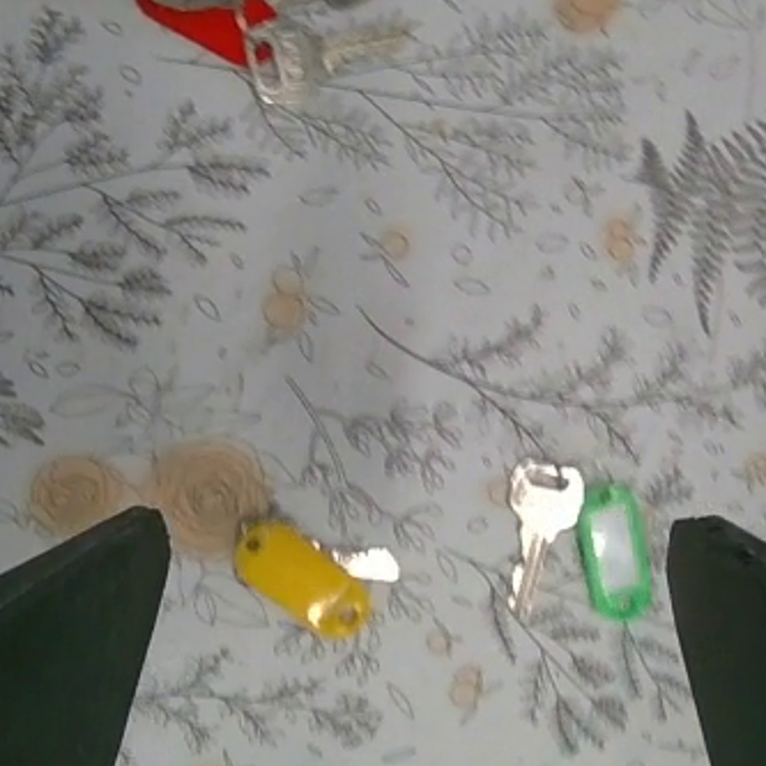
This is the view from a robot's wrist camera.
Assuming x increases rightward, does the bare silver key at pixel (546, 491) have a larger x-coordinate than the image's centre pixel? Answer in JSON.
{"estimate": "yes"}
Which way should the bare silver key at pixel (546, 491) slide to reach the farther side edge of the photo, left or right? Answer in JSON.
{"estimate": "left"}
